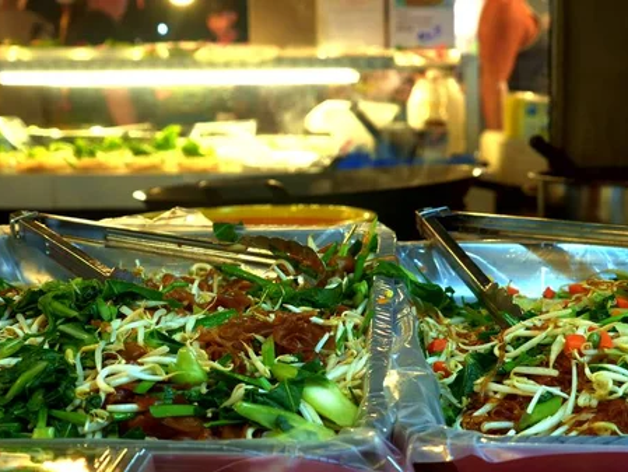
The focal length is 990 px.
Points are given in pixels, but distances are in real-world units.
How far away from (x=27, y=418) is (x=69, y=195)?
3865 mm

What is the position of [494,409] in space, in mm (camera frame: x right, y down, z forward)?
(277, 267, 1532)

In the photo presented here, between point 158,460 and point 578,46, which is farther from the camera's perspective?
point 578,46

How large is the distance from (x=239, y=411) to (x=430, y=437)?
10.8 inches

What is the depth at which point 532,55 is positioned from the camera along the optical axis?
312 inches

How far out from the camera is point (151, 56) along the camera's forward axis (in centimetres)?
526

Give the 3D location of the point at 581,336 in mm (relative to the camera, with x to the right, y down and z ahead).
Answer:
(441, 166, 1652)

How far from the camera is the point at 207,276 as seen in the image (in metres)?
2.18

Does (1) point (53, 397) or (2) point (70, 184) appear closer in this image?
(1) point (53, 397)

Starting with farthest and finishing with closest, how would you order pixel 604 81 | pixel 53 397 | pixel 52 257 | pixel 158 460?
pixel 604 81
pixel 52 257
pixel 53 397
pixel 158 460

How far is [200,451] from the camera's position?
47.0 inches

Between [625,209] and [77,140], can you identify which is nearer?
[625,209]

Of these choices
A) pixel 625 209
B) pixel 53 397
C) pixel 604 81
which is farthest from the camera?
pixel 604 81

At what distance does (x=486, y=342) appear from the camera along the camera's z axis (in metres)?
1.80

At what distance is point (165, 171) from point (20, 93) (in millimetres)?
1083

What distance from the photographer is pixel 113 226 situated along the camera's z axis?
7.80 feet

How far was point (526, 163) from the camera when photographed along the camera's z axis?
6354 millimetres

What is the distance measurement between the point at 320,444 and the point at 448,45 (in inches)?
180

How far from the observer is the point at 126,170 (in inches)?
207

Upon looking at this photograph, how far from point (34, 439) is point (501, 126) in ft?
22.3

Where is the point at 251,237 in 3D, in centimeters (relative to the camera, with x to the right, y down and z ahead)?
(-15, 0, 230)

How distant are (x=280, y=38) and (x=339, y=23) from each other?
43cm

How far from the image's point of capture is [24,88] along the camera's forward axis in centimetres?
559
